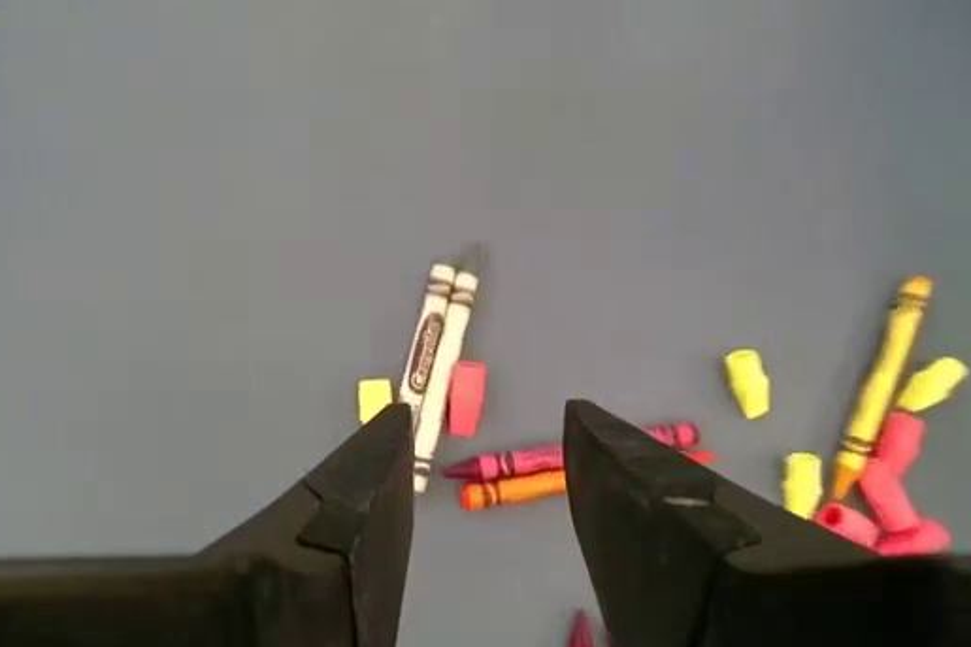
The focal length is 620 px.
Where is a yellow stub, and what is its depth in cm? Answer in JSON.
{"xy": [930, 385], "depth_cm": 22.6}
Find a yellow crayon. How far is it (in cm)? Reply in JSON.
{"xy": [913, 297], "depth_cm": 23.2}
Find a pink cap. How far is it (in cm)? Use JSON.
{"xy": [847, 517], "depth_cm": 21.6}
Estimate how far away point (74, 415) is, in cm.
21.0
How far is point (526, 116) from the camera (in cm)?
23.8
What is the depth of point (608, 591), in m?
0.09
